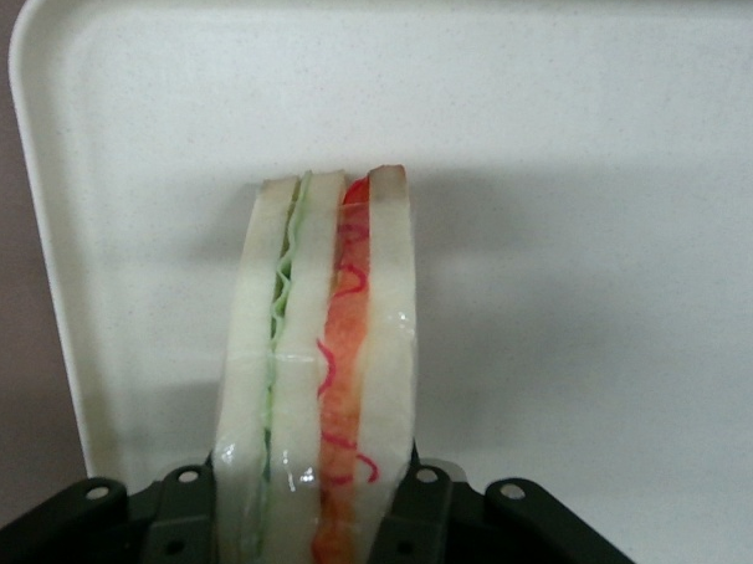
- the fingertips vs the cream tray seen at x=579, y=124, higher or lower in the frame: lower
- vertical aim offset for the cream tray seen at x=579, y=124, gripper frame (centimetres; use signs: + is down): -10.3
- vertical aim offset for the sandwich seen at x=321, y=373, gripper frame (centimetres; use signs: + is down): -3.7
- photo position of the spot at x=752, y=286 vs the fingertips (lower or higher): higher
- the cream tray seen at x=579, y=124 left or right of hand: right
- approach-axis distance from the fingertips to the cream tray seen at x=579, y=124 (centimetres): 1.4
